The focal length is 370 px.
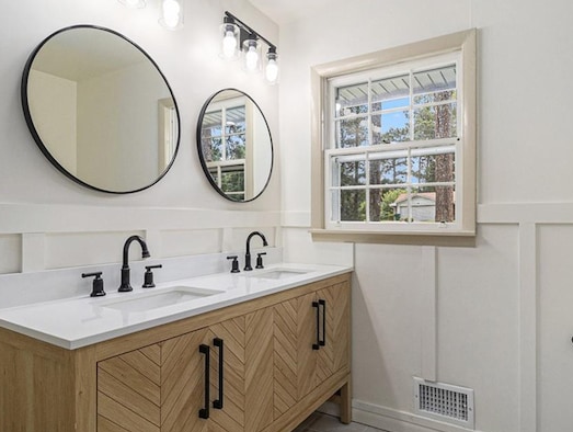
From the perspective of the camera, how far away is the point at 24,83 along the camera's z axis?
1.36m

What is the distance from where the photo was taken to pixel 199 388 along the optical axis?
1241mm

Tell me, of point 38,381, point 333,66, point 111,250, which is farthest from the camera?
point 333,66

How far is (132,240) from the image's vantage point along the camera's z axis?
62.2 inches

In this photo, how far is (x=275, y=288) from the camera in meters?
1.58

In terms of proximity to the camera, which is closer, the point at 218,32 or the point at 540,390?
the point at 540,390

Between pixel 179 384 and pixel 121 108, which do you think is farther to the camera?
pixel 121 108

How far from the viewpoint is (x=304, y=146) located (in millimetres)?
2512

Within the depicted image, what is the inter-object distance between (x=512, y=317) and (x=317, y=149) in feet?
4.84

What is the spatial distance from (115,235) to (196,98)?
862mm

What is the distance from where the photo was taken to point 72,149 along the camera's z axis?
148 centimetres

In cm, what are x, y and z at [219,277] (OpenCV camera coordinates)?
(-34, 32, 193)

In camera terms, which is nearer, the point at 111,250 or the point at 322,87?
the point at 111,250

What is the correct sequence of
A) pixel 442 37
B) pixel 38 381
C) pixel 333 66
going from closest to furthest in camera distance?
pixel 38 381, pixel 442 37, pixel 333 66

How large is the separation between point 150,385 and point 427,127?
6.19 feet

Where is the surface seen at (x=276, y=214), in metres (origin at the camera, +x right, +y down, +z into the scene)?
(-0.06, -0.01, 2.55)

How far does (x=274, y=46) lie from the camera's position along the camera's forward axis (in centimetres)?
243

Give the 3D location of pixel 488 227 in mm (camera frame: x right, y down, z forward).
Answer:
(1057, 61, 1869)

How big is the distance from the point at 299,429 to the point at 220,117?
187 centimetres

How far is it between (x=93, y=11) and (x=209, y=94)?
2.16 feet

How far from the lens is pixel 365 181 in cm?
231

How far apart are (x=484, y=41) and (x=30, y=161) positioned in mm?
2147

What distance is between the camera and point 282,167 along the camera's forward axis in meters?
2.62
